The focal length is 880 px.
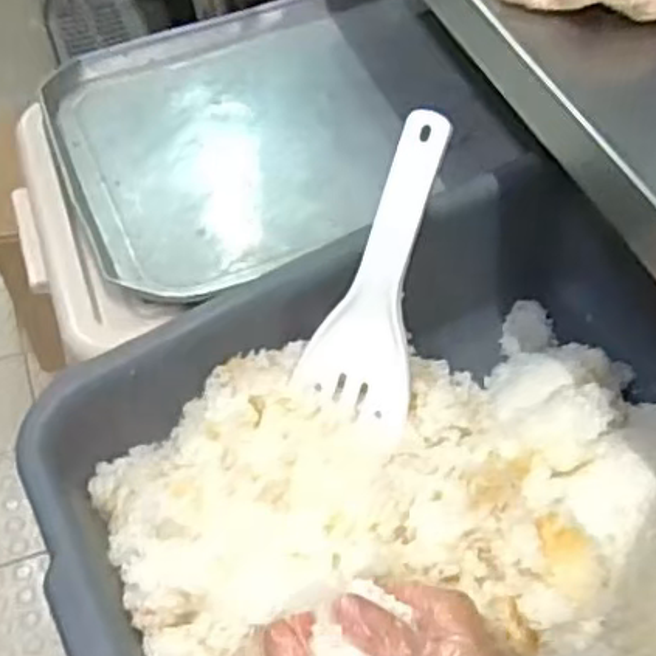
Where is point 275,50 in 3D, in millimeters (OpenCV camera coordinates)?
(-52, -276, 927)

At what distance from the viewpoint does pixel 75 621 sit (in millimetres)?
482

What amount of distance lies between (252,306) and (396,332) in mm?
103

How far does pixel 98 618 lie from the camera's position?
48.7cm

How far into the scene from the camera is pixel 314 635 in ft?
1.430

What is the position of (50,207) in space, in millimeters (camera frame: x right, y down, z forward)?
(-240, -102, 789)

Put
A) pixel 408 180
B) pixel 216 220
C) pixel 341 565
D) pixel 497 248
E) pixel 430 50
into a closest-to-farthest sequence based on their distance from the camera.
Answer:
pixel 341 565
pixel 408 180
pixel 497 248
pixel 216 220
pixel 430 50

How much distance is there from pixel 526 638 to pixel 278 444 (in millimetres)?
199

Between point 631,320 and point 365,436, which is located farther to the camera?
point 631,320

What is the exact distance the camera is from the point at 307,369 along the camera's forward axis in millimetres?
626

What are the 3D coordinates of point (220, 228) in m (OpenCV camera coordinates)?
(-0.089, -0.081, 0.757)

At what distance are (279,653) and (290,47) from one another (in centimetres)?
67.0

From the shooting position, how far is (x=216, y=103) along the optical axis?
2.930 feet

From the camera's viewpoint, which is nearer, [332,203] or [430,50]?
[332,203]

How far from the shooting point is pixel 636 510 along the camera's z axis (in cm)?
52.6

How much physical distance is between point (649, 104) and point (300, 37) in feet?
1.457

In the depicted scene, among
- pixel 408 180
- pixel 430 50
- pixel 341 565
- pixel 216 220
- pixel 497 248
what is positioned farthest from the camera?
pixel 430 50

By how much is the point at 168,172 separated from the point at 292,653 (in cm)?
51.9

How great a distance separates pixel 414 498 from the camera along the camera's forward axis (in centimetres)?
55.1

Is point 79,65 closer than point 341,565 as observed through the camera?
No

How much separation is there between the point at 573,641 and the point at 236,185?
51.1 cm

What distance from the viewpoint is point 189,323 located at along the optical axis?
0.591 m

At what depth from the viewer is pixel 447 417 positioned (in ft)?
1.960
